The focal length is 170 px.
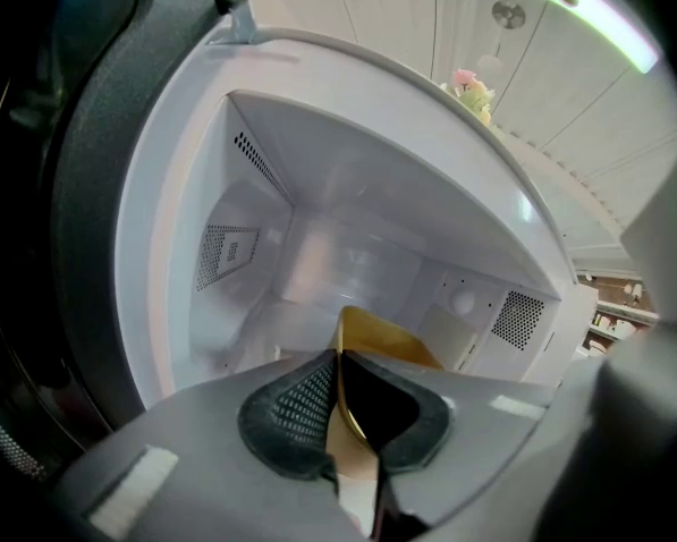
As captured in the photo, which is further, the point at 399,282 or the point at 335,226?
the point at 399,282

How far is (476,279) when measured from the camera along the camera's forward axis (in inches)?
7.98

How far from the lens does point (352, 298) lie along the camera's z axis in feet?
1.135

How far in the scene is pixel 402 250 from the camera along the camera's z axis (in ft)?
1.067

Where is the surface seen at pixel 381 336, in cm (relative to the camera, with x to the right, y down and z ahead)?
(5.2, 8.0, 19.7)

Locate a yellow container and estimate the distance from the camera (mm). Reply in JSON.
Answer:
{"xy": [386, 336], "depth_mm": 197}

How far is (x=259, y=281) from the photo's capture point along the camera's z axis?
26.3 cm

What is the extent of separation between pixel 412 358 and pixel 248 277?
0.239 meters

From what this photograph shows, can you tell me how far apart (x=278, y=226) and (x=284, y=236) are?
27 millimetres

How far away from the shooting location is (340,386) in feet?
0.329

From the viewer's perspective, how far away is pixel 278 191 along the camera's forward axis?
0.519 ft

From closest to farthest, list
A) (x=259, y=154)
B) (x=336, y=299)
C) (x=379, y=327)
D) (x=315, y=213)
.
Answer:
1. (x=259, y=154)
2. (x=379, y=327)
3. (x=315, y=213)
4. (x=336, y=299)

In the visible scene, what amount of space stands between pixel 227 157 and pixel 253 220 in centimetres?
13.9

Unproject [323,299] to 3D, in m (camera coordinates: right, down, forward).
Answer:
(-0.029, 0.057, 0.336)

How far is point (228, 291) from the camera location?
172 mm

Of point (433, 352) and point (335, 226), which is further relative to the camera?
point (335, 226)

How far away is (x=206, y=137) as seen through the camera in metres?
0.038
